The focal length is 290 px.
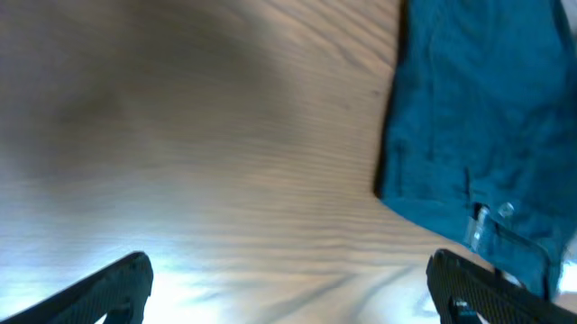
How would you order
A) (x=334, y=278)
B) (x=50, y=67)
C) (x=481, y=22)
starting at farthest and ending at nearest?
(x=481, y=22) → (x=334, y=278) → (x=50, y=67)

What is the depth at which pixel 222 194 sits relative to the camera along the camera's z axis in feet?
0.64

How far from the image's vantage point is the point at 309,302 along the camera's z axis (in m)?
0.23

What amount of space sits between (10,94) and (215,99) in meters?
0.10

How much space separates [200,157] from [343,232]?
0.449 ft

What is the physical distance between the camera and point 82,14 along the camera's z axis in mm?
153

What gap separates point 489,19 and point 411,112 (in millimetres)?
171

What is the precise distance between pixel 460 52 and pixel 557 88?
17.3cm

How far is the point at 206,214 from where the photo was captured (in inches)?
7.45

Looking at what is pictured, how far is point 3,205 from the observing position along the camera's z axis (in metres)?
0.14

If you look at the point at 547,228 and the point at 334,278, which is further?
the point at 547,228

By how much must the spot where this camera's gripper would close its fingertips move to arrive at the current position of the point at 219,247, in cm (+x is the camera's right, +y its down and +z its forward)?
(-4.6, 2.2, 9.9)

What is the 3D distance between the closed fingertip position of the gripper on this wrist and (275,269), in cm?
13.0

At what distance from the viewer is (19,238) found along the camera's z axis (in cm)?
14.2

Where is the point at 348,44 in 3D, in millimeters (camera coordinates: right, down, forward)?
(49, -101, 249)

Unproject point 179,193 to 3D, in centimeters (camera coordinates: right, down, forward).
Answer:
(-6.9, 1.9, 18.1)

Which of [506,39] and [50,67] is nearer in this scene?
[50,67]

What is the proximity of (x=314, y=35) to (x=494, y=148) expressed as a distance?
10.76 inches

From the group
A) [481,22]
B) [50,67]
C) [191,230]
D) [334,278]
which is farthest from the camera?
[481,22]

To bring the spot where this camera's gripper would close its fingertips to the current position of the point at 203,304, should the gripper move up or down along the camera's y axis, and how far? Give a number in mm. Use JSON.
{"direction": "down", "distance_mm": 59}

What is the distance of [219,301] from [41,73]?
0.543 ft

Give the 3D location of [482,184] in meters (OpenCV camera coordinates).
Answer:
(0.225, 0.025, 0.341)

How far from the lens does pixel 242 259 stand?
0.20 metres

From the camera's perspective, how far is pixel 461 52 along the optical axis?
0.33m

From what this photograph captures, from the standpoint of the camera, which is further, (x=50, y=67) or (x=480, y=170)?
(x=480, y=170)

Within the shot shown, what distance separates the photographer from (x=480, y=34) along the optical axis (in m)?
0.34

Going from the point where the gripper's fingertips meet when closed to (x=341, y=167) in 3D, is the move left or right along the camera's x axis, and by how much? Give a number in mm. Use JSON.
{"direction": "right", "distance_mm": 43}
